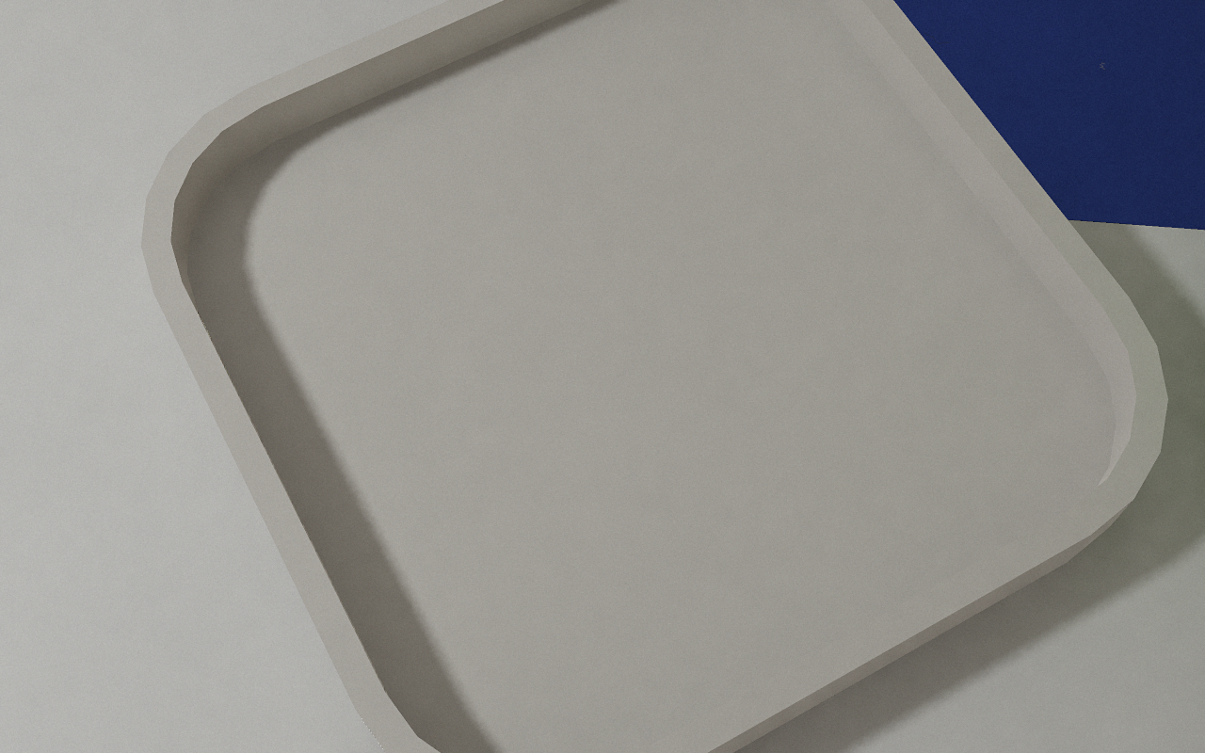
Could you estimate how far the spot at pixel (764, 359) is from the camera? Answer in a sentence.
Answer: The spot at pixel (764, 359) sits about 31.5 centimeters away.
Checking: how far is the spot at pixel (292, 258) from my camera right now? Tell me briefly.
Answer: Roughly 32.6 centimeters.
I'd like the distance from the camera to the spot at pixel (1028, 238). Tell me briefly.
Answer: Close to 31.9 centimeters.
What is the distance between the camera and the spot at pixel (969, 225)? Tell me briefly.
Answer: Approximately 32.8 centimeters.
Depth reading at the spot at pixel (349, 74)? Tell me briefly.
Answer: About 33.3 centimeters.
